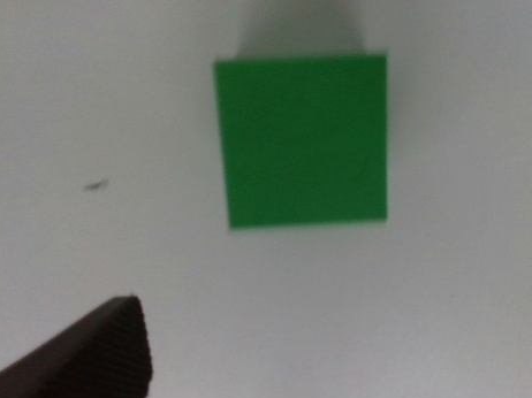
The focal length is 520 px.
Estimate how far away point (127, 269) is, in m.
0.219
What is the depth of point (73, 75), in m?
0.197
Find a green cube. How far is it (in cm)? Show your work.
Position in the image: (302, 140)
Edge pixels: (300, 57), (309, 223)
Size in the image = √((309 − 300)² + (223 − 57)²) = 166 px
True size ≈ 5.0 cm
Depth = focal length × true size / size in the image = 520 × 5.0 / 166 = 15.7 cm
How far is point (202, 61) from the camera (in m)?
0.198
